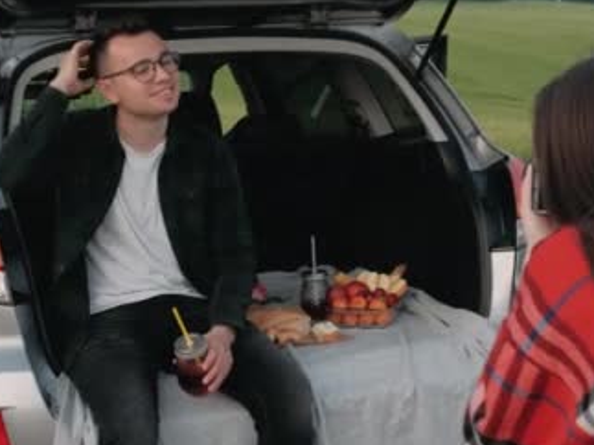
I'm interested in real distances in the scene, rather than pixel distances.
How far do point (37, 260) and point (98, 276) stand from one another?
0.83 feet

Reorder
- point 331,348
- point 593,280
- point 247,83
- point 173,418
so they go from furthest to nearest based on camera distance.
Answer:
1. point 247,83
2. point 331,348
3. point 173,418
4. point 593,280

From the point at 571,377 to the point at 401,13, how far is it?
260 cm

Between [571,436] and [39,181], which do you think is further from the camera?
[39,181]

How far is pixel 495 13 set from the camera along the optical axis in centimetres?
5227

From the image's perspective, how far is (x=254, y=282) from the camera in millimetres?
3396

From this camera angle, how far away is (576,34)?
138 feet

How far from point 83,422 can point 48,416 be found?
0.36 ft

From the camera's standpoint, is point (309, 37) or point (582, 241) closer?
point (582, 241)

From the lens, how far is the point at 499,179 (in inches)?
144

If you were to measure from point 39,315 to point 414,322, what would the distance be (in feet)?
4.45

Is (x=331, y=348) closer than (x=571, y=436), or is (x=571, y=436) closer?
(x=571, y=436)

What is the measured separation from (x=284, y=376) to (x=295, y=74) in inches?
73.2

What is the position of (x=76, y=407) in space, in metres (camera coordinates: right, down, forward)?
(-0.52, 0.44, 2.84)

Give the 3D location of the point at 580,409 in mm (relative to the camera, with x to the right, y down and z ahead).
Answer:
(387, 255, 1597)

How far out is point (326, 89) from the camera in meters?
4.58

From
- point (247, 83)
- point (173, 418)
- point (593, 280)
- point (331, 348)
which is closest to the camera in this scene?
point (593, 280)

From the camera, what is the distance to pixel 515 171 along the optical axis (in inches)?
131

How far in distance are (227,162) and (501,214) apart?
85 cm

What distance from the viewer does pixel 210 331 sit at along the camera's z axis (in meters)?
3.19

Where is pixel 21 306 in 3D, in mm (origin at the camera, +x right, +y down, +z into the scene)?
(-646, 196, 2804)

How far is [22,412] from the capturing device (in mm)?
2696

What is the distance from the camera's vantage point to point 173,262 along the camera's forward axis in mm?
3371
